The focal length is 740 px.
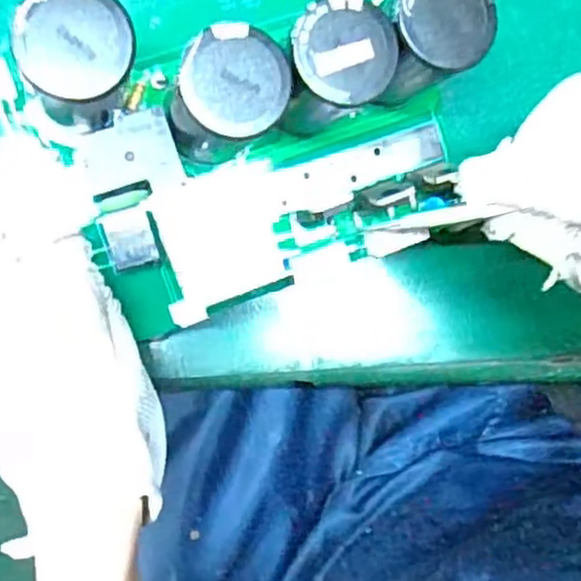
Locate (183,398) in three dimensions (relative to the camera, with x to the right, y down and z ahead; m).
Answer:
(-0.052, 0.053, 0.356)

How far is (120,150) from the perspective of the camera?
0.240 meters

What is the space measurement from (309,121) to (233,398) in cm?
14.6

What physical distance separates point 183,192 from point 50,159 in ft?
0.150

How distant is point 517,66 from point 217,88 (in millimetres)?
160

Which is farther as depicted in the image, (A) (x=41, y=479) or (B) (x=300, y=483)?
(B) (x=300, y=483)

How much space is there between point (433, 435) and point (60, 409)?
0.753ft

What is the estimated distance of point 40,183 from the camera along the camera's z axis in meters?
0.240

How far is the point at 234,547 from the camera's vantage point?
36.4 centimetres

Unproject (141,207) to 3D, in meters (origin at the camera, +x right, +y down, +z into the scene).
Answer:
(-0.050, -0.028, 0.245)

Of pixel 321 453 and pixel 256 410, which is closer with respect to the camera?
pixel 256 410

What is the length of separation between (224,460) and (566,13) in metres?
0.251

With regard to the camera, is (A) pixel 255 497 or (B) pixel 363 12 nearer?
(B) pixel 363 12

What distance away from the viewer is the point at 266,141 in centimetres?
26.3

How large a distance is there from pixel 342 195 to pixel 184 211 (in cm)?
6.1

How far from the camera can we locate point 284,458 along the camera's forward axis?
1.240ft

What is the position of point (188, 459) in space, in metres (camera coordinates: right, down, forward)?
(-0.049, 0.081, 0.355)

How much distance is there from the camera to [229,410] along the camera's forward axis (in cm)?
35.3

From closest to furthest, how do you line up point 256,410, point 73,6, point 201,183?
point 73,6 < point 201,183 < point 256,410

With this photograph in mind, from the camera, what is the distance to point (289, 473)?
0.381m

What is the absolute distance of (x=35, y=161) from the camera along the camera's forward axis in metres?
0.243

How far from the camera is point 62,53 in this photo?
0.205 m

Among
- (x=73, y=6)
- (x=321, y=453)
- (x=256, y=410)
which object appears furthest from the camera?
(x=321, y=453)
